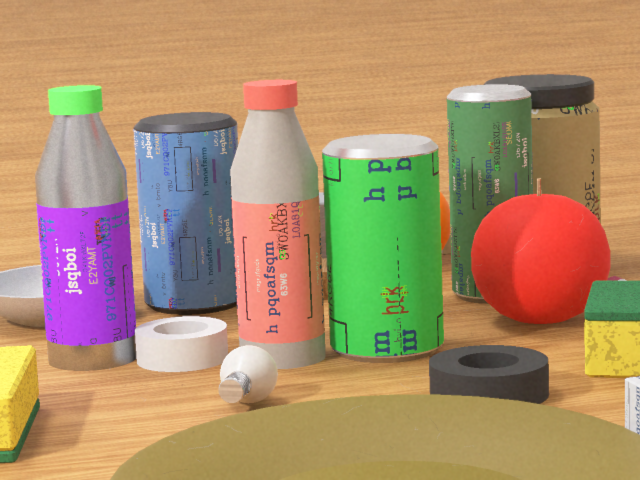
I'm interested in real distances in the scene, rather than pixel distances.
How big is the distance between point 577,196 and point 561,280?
164mm

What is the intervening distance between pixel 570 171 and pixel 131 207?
1.537 ft

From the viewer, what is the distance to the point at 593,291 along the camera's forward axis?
1036 mm

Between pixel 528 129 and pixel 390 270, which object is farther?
pixel 528 129

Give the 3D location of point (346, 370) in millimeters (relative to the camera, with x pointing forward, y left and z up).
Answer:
(1037, -15, -73)

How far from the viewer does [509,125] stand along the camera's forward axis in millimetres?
1152

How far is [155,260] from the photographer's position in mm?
1178

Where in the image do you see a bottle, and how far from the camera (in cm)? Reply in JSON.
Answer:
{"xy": [277, 230], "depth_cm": 102.9}

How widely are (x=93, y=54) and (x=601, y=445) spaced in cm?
214.7

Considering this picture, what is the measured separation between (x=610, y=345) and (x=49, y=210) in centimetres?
32.1

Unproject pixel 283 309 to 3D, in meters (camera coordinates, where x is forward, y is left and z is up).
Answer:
(1.038, 0.020, -0.039)

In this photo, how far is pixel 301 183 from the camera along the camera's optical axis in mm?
1029

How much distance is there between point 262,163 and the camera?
102.5 cm

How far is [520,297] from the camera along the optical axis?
3.574 feet

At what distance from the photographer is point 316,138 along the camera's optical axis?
6.277 feet

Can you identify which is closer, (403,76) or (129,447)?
(129,447)

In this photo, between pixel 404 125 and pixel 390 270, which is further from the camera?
pixel 404 125

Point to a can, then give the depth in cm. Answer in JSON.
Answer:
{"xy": [186, 211], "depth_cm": 116.3}

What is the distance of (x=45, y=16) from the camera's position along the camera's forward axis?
3705 millimetres
